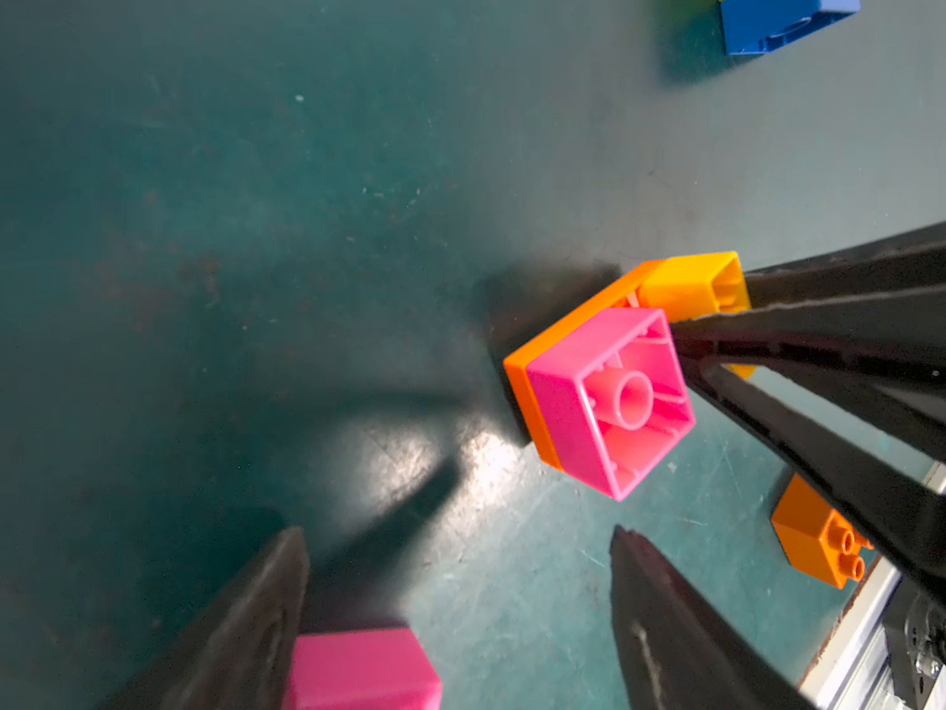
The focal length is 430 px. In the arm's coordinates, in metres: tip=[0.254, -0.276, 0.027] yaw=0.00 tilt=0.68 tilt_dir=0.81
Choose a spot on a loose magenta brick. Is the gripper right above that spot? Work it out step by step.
Loose magenta brick: pixel (364, 670)
Where the gripper would land: (434, 529)
Offset right in the image ≈ -0.021 m
Offset up in the image ≈ -0.018 m
Image right, in the arm's axes = (cos(yaw), sin(yaw)) = (cos(0.00), sin(0.00)) = (1.000, 0.000)
Image up, in the arm's axes = (-sin(yaw), cos(yaw)) = (0.000, 1.000)
Move = offset right · image right + offset up · image up = -0.021 · (1.000, 0.000) + (-0.018) · (0.000, 1.000) = (-0.021, -0.018) m
Goal = tip + move = (0.254, -0.276) + (-0.021, -0.018) = (0.233, -0.294) m
Length of the move = √((-0.021)² + (-0.018)²) = 0.028 m
Lined up (within 0.02 m)? 0.028 ≥ 0.02, so no
